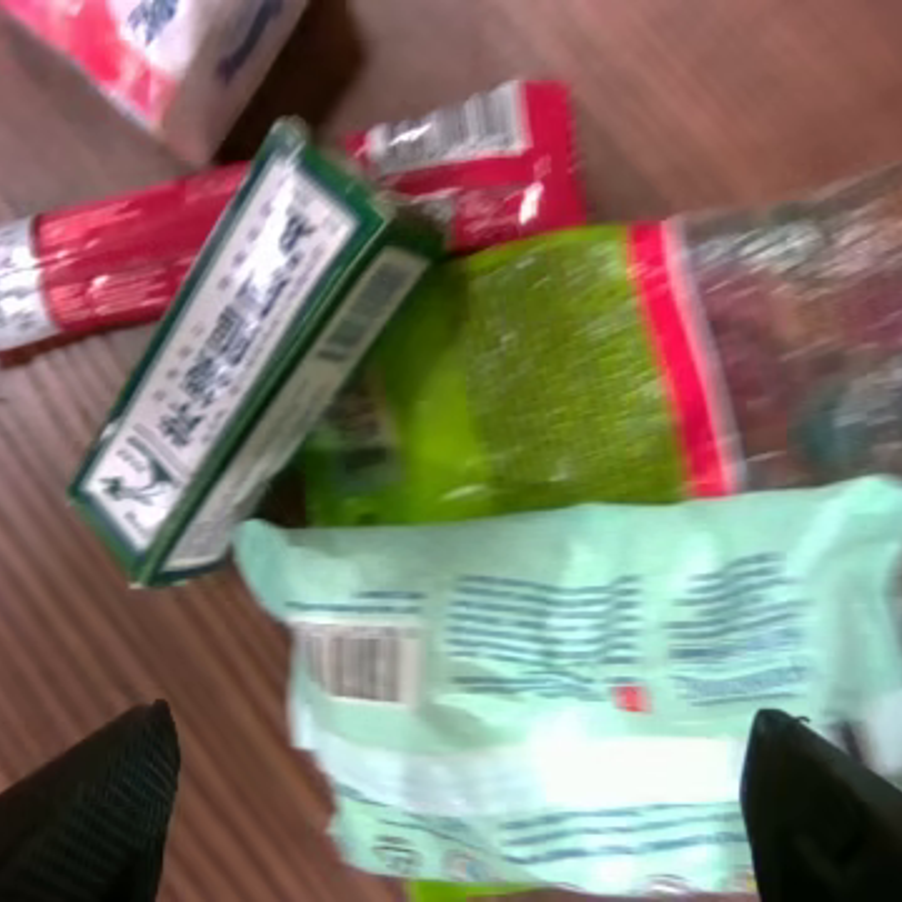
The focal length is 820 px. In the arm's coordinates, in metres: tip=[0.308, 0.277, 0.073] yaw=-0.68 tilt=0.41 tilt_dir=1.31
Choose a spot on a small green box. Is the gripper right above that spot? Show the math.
Small green box: at (311, 261)
Spot straight below the gripper: (510, 623)
Error right in the picture ~ -0.036 m
Error up in the picture ~ 0.065 m
Picture right, in the arm's axes = (cos(yaw), sin(yaw)) = (cos(-0.68), sin(-0.68)) = (0.778, -0.629)
Picture up, in the arm's axes = (-sin(yaw), cos(yaw)) = (0.629, 0.778)
Move = error right * picture right + error up * picture up = -0.036 * (0.778, -0.629) + 0.065 * (0.629, 0.778) = (0.013, 0.073) m
Target = tip + move = (0.308, 0.277) + (0.013, 0.073) = (0.321, 0.350) m
Distance to move = sqrt(0.013**2 + 0.073**2) = 0.074 m
Lined up (within 0.02 m)? 0.074 >= 0.02, so no
